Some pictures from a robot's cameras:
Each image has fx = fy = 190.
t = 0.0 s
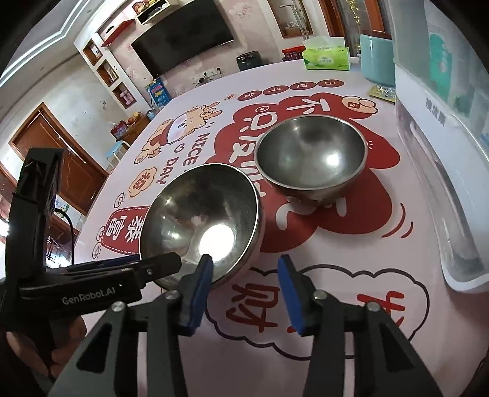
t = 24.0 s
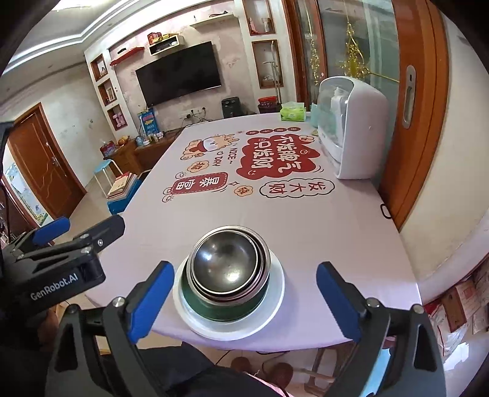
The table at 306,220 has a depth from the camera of 443 millimetres.
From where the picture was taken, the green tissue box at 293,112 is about 871 millimetres away.
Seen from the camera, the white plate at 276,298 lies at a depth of 304 millimetres.
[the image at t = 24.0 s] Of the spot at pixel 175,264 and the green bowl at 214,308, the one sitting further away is the spot at pixel 175,264.
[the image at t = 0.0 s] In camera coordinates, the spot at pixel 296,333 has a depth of 131 millimetres.
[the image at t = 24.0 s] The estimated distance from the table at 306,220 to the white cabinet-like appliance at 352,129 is 262 millimetres.
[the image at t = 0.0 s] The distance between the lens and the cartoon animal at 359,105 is 253 millimetres.
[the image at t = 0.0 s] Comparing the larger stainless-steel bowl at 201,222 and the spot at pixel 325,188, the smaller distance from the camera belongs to the spot at pixel 325,188.
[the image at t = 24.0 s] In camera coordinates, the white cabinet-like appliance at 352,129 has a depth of 376 millimetres.
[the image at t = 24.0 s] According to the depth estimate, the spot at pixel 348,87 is 393 millimetres from the camera.
